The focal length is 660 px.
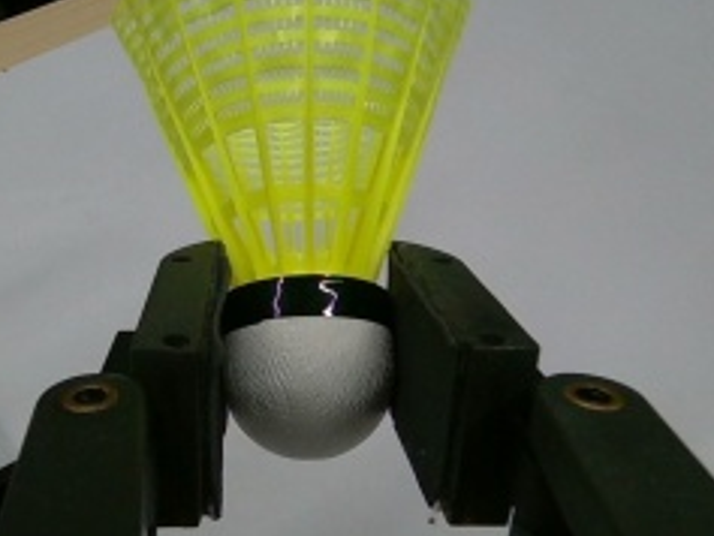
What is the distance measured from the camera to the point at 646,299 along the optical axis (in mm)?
268

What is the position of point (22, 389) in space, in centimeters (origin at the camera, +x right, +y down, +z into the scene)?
(-11.8, 4.3, 21.5)

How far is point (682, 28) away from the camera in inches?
16.31

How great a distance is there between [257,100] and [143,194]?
22.0 centimetres

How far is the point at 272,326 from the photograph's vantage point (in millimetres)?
82

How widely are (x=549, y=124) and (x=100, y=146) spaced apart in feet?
0.726

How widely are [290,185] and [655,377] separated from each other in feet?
0.656

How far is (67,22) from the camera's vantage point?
417 mm

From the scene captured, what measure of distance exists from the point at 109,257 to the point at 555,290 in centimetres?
17.9

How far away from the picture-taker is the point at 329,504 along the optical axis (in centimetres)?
20.0

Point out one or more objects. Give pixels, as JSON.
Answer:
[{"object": "yellow skirt", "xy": [299, 103]}]

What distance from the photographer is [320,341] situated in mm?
82

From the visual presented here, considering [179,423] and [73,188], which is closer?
[179,423]

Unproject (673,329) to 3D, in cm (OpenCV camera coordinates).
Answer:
(11.6, 2.3, 25.9)

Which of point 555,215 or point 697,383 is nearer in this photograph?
point 697,383

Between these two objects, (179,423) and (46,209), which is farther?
(46,209)

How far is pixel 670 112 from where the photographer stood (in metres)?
0.355

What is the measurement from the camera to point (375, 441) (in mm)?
216
